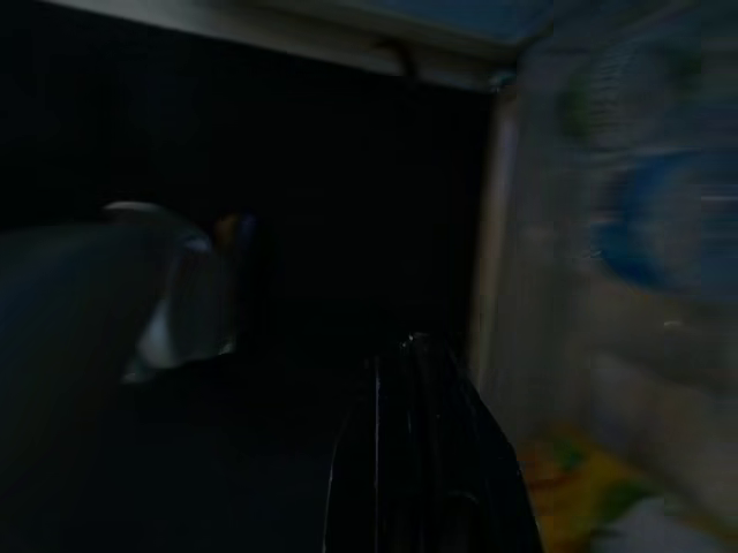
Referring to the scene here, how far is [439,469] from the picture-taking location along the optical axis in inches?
2.70

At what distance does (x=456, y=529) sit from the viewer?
0.208 feet

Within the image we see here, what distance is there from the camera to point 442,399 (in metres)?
0.08

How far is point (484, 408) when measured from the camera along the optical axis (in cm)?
8.1

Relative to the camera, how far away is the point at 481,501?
0.213ft

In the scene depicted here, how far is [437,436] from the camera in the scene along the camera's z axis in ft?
0.24
